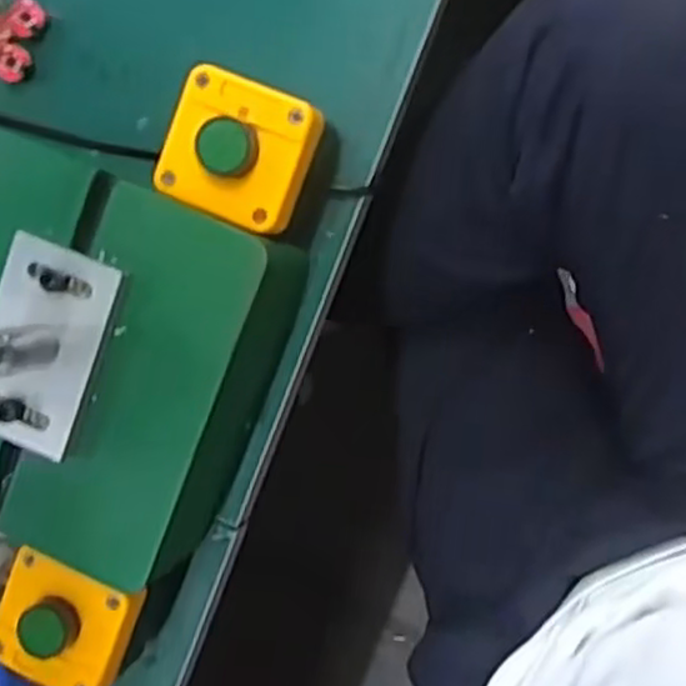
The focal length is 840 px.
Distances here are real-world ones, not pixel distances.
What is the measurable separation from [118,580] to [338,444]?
35.35 inches

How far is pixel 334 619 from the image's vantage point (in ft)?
4.472

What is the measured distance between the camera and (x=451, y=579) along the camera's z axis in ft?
1.977

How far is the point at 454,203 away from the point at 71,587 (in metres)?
0.294

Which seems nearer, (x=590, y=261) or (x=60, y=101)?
(x=590, y=261)

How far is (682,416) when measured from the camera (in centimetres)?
47.4

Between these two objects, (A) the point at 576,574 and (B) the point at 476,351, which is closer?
(A) the point at 576,574

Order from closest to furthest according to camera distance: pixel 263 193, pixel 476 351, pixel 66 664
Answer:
pixel 263 193
pixel 66 664
pixel 476 351

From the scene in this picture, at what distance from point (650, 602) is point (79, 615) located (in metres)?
0.311

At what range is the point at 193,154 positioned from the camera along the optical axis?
1.363 feet

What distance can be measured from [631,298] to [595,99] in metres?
0.115

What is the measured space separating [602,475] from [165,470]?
0.287m

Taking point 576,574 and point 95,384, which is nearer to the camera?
point 95,384

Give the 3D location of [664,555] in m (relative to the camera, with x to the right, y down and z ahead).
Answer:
(0.193, 0.127, 0.492)

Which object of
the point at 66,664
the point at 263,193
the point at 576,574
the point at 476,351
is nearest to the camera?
the point at 263,193

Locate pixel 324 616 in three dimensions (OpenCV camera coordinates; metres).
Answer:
(-0.025, 0.435, 1.373)

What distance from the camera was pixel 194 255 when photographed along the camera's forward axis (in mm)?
412

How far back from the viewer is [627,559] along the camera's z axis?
0.513 metres

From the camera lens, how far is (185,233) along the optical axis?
412mm

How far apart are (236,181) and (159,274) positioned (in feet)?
0.195

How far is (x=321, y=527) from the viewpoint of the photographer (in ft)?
4.471

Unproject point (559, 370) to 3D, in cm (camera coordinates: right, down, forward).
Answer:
(15.3, 1.9, 58.0)

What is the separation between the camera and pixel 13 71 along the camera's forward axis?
0.499 metres
